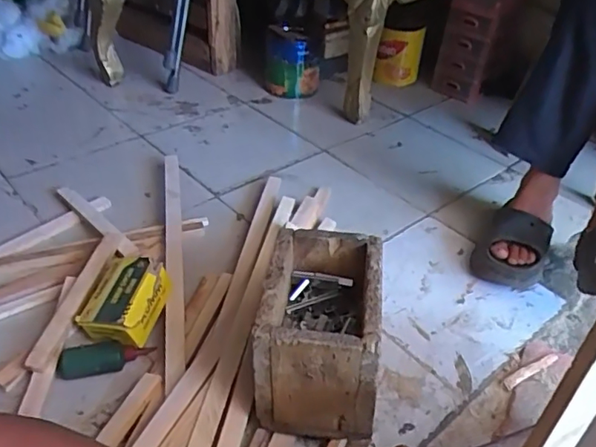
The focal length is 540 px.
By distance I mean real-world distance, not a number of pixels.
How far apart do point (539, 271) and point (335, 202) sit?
0.37 m

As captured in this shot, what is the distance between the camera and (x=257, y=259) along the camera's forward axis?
2.921 feet

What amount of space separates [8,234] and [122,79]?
53.8 cm

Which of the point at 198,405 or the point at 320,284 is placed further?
the point at 320,284

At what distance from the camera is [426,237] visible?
100.8 cm

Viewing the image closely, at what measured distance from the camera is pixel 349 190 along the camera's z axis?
1081mm

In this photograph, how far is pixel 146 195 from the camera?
1.02 m

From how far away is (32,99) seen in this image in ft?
4.11

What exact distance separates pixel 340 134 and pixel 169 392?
75.5cm

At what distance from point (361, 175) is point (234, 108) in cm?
36.4

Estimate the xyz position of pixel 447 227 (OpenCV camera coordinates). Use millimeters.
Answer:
(285, 8, 1041)

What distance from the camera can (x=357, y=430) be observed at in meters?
0.63

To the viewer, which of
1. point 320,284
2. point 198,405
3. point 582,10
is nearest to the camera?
point 198,405

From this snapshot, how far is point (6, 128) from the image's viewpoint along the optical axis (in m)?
1.19

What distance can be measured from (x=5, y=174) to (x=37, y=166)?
5.8cm

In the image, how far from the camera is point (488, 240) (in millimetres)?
919

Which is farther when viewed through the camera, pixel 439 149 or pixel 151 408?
pixel 439 149

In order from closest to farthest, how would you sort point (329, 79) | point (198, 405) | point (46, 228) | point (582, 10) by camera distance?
point (198, 405) → point (582, 10) → point (46, 228) → point (329, 79)

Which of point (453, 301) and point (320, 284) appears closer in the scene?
point (320, 284)

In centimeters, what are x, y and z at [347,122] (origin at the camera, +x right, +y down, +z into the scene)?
(11.8, -24.1, 129.3)

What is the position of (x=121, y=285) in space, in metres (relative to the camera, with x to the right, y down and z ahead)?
(-0.246, 0.086, 0.758)

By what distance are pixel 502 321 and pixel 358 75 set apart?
70.1 cm

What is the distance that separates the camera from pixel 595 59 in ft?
2.71
